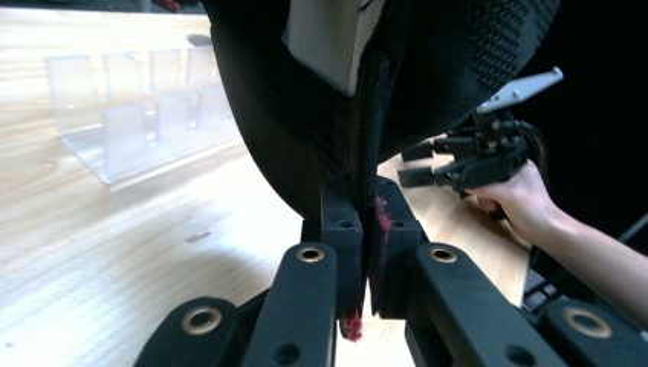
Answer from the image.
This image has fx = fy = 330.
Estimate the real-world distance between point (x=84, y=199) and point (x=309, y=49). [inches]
8.6 inches
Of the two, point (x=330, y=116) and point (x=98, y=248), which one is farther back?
point (x=98, y=248)
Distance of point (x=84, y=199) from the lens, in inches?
9.1 inches
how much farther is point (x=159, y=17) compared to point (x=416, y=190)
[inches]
2.7 inches
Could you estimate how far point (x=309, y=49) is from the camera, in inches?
3.9 inches
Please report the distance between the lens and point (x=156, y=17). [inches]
18.6 inches
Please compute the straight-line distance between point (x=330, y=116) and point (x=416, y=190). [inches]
12.5 inches
